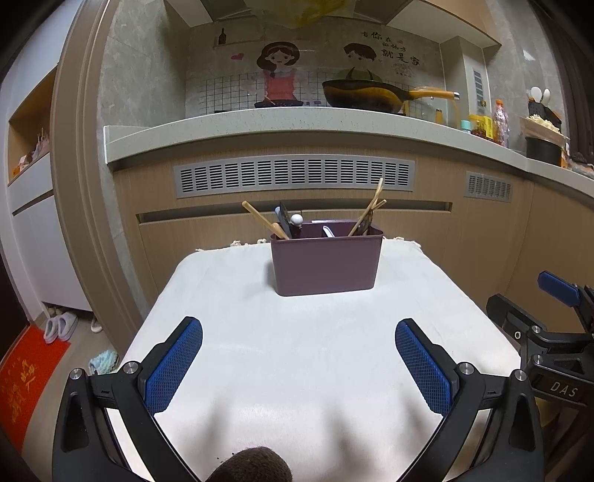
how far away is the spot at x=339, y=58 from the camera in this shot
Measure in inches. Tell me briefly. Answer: About 31 in from the camera.
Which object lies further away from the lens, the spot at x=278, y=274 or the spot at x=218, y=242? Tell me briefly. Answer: Probably the spot at x=218, y=242.
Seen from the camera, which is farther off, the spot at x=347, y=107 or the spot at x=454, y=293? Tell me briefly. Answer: That's the spot at x=347, y=107.
